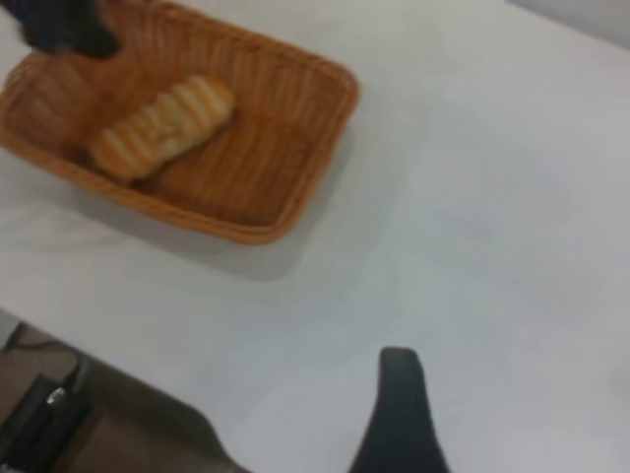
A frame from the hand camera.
Q1. How far is the spot at pixel [622, 435] from me, looking through this camera? Roughly is fine.
A1. 53 cm

Q2. how far away is the spot at pixel [614, 448] from the camera in this shot
Roughly is fine.
A2. 53 cm

Q3. Which is nearer to the camera, would you say: the spot at pixel [387, 109] or the spot at pixel [328, 130]?
A3. The spot at pixel [328, 130]

